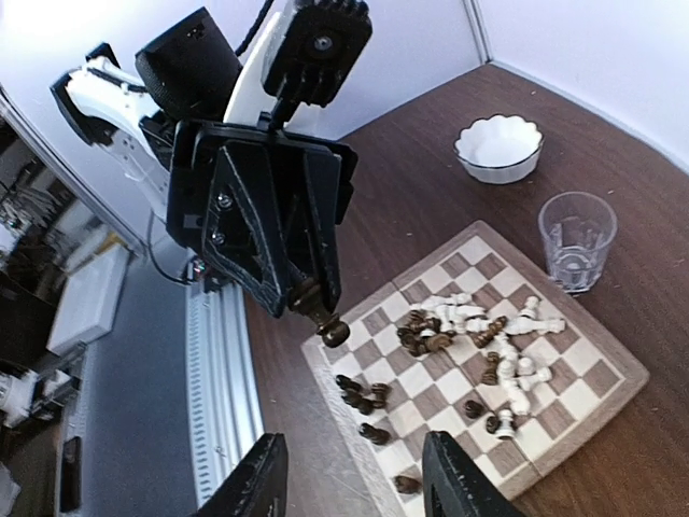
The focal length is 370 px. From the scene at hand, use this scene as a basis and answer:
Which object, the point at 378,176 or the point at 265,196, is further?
the point at 378,176

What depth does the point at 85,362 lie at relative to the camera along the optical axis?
0.701 metres

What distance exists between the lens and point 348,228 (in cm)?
59.3

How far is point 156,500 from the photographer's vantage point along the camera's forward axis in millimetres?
405

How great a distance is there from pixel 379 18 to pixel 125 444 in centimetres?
98.0

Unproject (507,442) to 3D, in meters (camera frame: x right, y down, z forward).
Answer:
(0.145, 0.171, 0.284)

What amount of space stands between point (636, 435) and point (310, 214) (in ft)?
1.176

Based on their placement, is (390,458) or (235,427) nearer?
(390,458)

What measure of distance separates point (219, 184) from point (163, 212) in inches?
18.72

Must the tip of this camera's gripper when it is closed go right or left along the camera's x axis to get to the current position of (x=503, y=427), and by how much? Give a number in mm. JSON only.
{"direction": "right", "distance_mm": 137}

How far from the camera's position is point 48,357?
2.617 feet

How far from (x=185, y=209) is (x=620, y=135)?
24.63 inches

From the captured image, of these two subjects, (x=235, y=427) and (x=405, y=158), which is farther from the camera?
(x=405, y=158)

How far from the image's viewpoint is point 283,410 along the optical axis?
432mm

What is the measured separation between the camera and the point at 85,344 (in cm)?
73.6

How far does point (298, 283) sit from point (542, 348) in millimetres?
294

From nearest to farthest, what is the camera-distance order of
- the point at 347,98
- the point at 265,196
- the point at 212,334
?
the point at 265,196 < the point at 212,334 < the point at 347,98

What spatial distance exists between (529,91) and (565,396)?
0.599 m

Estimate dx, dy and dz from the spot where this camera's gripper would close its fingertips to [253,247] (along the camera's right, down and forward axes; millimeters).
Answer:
(-49, -59, 85)

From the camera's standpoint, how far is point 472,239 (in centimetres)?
44.5

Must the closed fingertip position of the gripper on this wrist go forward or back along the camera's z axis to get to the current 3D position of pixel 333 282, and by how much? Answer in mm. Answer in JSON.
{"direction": "forward", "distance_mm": 50}

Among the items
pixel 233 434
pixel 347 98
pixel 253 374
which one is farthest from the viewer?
pixel 347 98

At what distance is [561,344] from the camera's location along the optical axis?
318 millimetres

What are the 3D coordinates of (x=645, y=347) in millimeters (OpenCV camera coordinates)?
(310, 96, 289)

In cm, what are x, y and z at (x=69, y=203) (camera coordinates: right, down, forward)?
(-84.8, -15.9, 87.4)

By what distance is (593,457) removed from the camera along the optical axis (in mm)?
255

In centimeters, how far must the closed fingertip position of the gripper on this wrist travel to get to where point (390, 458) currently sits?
27.6
